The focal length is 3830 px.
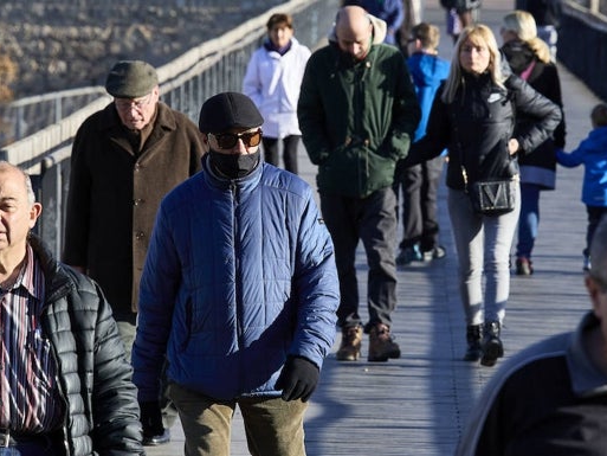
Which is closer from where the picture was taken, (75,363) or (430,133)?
(75,363)

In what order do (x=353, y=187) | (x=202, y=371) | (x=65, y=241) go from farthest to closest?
1. (x=353, y=187)
2. (x=65, y=241)
3. (x=202, y=371)

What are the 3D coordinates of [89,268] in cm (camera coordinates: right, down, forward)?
(-88, 16, 1570)

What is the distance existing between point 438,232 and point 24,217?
15369 mm

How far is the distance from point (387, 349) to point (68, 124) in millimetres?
2635

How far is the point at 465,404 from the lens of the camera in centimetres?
1768

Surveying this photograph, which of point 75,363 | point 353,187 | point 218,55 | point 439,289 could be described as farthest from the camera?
point 218,55

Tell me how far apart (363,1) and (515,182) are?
1228 centimetres

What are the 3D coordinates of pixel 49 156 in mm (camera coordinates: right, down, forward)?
(-1243, -347, 18733)

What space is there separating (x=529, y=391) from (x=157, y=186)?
7914 millimetres

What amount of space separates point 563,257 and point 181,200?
13362 millimetres

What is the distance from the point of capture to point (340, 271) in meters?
19.3

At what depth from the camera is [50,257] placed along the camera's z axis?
10.3m

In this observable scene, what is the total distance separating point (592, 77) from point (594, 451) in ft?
147

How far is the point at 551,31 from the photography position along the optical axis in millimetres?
43685

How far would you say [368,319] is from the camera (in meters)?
21.1

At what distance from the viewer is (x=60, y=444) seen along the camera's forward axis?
33.4 ft

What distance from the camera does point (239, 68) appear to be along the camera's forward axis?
38.4m

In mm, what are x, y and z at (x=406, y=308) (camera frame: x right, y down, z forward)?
(594, 465, 22144)

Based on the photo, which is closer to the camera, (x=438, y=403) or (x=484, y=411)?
(x=484, y=411)

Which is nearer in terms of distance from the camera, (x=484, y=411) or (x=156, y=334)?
(x=484, y=411)

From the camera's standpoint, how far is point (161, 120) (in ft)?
50.8

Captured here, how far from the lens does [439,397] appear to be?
59.0 feet
